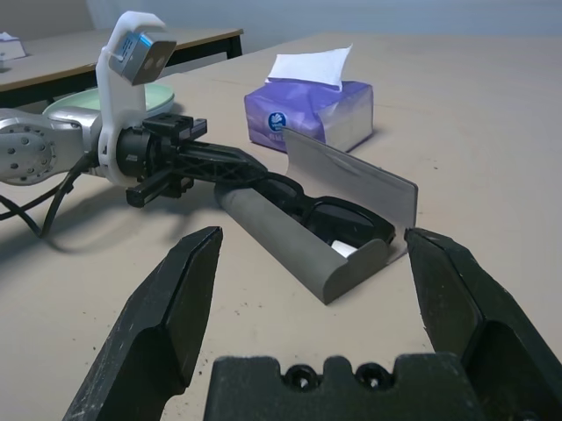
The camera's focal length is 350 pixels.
Operator: Need to know the nearer one: the spot at <90, 166> or the spot at <128, 307>.
Robot: spot at <128, 307>
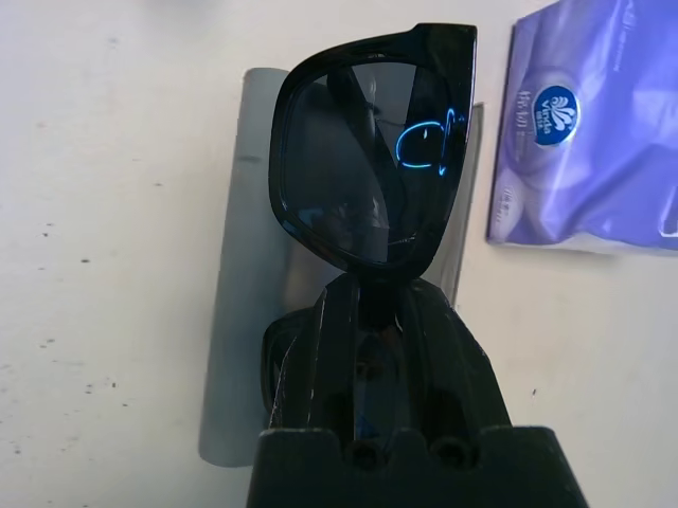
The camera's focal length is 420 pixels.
Operator: Need to know the nearer one: the spot at <158, 147> or the spot at <417, 84>.
Robot: spot at <417, 84>
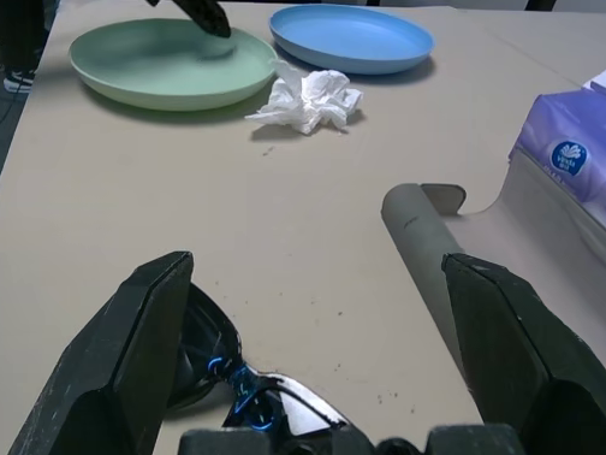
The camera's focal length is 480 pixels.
Operator: Need to know the nearer one: the spot at <40, 101> or the spot at <34, 182>.
Robot: spot at <34, 182>
